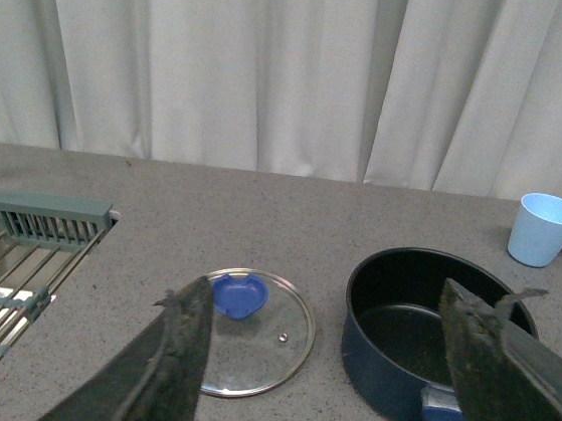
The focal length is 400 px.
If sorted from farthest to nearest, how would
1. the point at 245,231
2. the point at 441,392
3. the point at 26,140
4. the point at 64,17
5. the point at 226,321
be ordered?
the point at 26,140
the point at 64,17
the point at 245,231
the point at 226,321
the point at 441,392

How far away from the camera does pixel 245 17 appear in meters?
0.61

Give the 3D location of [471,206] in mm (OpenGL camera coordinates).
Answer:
(328, 7, -687)

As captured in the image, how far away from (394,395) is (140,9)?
0.65 m

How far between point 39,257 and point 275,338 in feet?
1.39

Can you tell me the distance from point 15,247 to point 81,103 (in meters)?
0.27

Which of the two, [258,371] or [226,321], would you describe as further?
[226,321]

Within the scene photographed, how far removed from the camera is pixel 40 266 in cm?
60.4

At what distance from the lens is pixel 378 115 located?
2.195 ft

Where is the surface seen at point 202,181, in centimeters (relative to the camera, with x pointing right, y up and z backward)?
(-13.8, 5.1, -71.2)

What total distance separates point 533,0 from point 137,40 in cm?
59.2

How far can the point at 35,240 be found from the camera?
65.1 cm

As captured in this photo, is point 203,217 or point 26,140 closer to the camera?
point 203,217

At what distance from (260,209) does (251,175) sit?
0.381 ft

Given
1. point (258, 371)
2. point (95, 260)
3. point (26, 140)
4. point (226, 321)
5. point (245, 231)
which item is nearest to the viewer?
point (258, 371)

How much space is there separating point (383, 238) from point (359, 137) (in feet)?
0.62

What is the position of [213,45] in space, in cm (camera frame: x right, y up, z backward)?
(-10.6, 26.0, -63.7)

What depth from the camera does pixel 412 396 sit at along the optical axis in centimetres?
31.6

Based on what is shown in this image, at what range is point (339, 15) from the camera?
0.58 m

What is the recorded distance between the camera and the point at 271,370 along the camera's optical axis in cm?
39.4

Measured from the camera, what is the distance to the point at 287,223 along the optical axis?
2.020 ft

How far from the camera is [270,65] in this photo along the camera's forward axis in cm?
65.4

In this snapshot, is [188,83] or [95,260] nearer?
[95,260]
